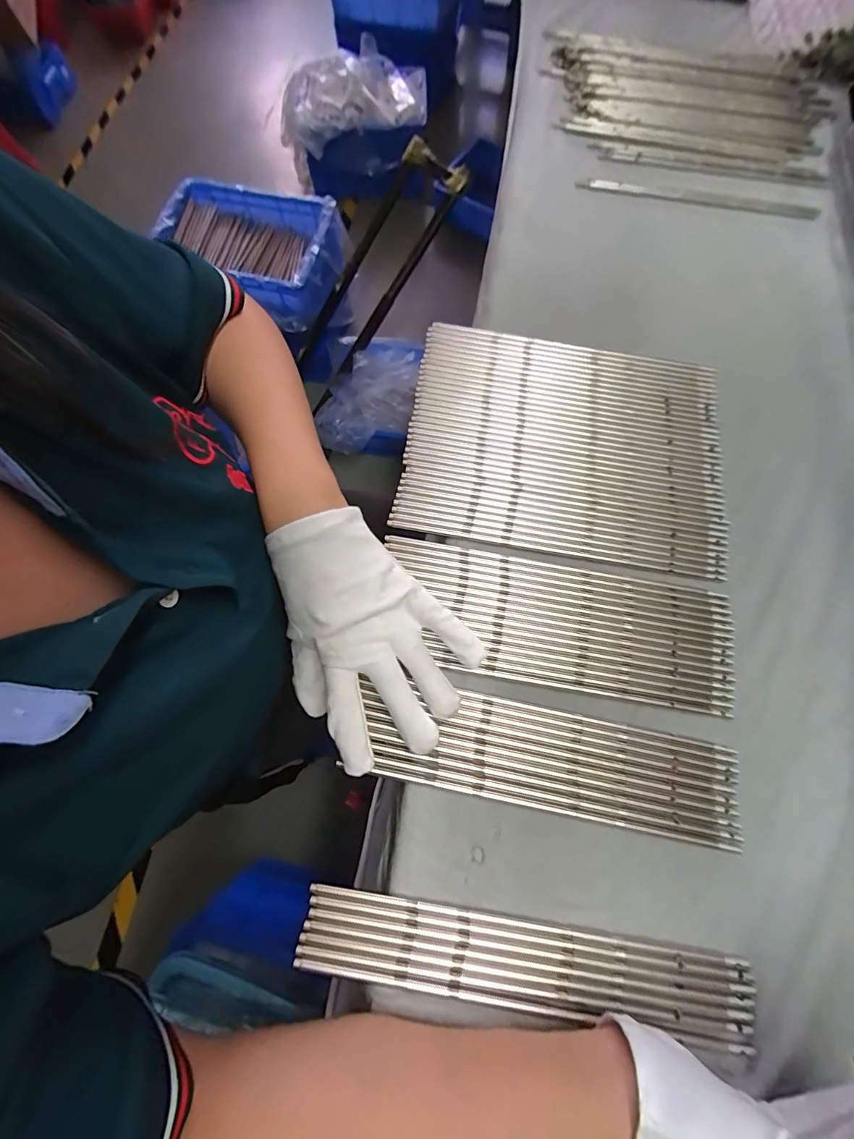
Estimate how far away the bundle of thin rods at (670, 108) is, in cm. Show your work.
Edge pixels: (543, 73), (832, 108)
True span: about 33.8 cm
Apparent span = sqrt((832 - 543)^2 + (108 - 73)^2) = 291 px
Focal length: about 430 px
Depth = focal length * true span / apparent span = 430 * 33.8 / 291 = 49.9 cm
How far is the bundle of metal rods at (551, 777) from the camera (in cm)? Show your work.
Edge pixels: (365, 716), (737, 800)
True span: about 24.7 cm
Apparent span = sqrt((737 - 365)^2 + (800 - 716)^2) = 381 px
Depth = focal length * true span / apparent span = 430 * 24.7 / 381 = 27.9 cm
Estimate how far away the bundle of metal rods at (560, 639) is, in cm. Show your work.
Edge pixels: (394, 558), (731, 620)
True span: about 24.7 cm
Apparent span = sqrt((731 - 394)^2 + (620 - 558)^2) = 343 px
Depth = focal length * true span / apparent span = 430 * 24.7 / 343 = 31.0 cm
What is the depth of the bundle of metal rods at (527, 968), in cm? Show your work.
Edge pixels: (303, 919), (757, 1009)
True span: about 26.1 cm
Apparent span = sqrt((757 - 303)^2 + (1009 - 919)^2) = 463 px
Depth = focal length * true span / apparent span = 430 * 26.1 / 463 = 24.2 cm
